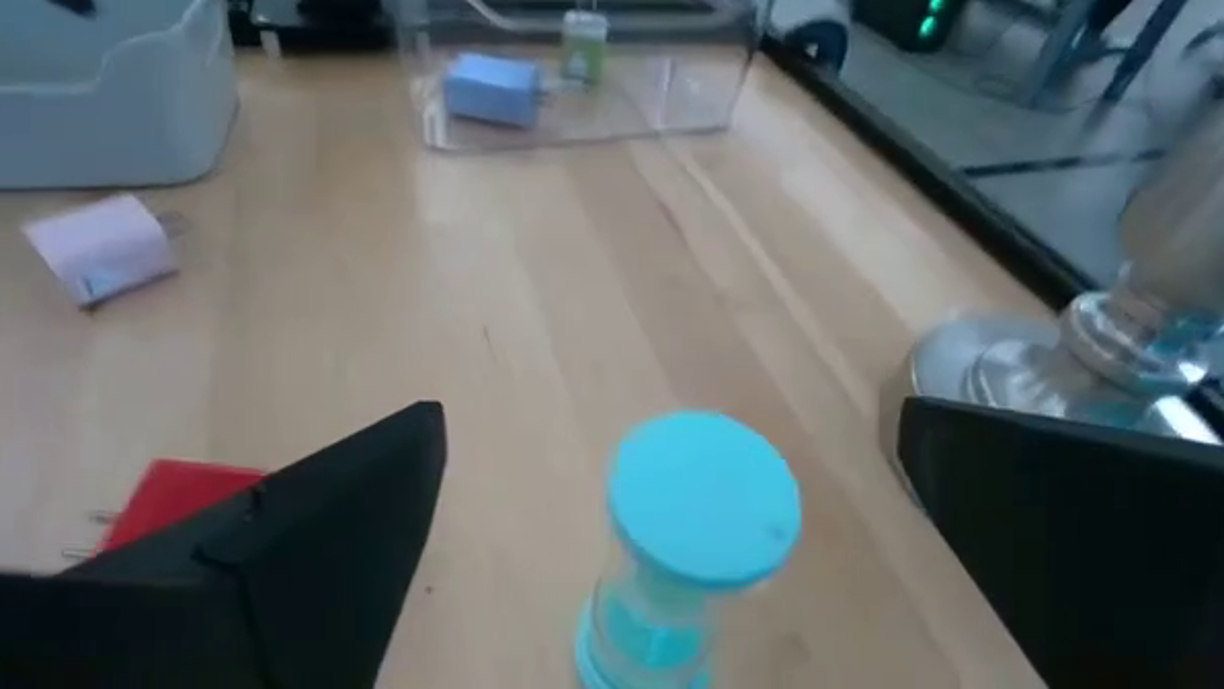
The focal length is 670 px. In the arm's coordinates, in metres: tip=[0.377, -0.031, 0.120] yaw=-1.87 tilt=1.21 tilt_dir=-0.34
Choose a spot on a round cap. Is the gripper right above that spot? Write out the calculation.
Round cap: at (706, 513)
Where the gripper would land: (647, 561)
Gap right in the picture ≈ 0.013 m
Gap up in the picture ≈ 0.011 m
Picture right, in the arm's axes = (cos(yaw), sin(yaw)) = (cos(-1.87), sin(-1.87)) = (-0.295, -0.956)
Picture up, in the arm's axes = (-sin(yaw), cos(yaw)) = (0.956, -0.295)
Move = gap right · picture right + gap up · picture up = 0.013 · (-0.295, -0.956) + 0.011 · (0.956, -0.295) = (0.007, -0.016) m
Target = tip + move = (0.377, -0.031) + (0.007, -0.016) = (0.384, -0.047) m
Length of the move = √(0.007² + (-0.016)²) = 0.017 m
Lined up (within 0.02 m)? 0.017 < 0.02, so yes
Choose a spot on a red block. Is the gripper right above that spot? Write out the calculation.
Red block: at (181, 484)
Where the gripper would land: (647, 561)
Gap right in the picture ≈ -0.138 m
Gap up in the picture ≈ 0.052 m
Picture right, in the arm's axes = (cos(yaw), sin(yaw)) = (cos(-1.87), sin(-1.87)) = (-0.295, -0.956)
Picture up, in the arm's axes = (-sin(yaw), cos(yaw)) = (0.956, -0.295)
Move = gap right · picture right + gap up · picture up = -0.138 · (-0.295, -0.956) + 0.052 · (0.956, -0.295) = (0.090, 0.117) m
Target = tip + move = (0.377, -0.031) + (0.090, 0.117) = (0.467, 0.086) m
Length of the move = √(0.090² + 0.117²) = 0.148 m
Lined up (within 0.02 m)? 0.148 ≥ 0.02, so no
